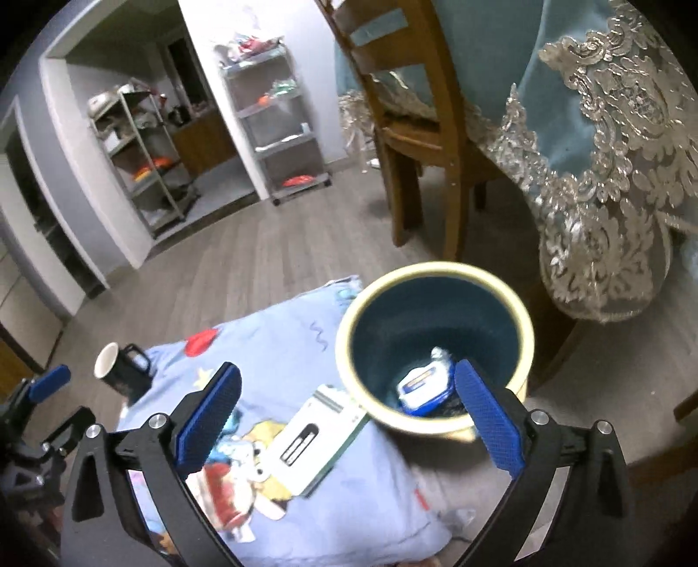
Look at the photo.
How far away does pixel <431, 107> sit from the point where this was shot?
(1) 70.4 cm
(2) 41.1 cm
(2)
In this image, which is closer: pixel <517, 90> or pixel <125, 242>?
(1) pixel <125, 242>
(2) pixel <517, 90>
(2)
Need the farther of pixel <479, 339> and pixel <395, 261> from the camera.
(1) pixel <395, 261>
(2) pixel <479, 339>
(1)
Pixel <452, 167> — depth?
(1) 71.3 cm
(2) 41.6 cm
(2)
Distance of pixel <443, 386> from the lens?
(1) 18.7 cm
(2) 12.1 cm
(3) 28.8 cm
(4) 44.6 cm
(4)
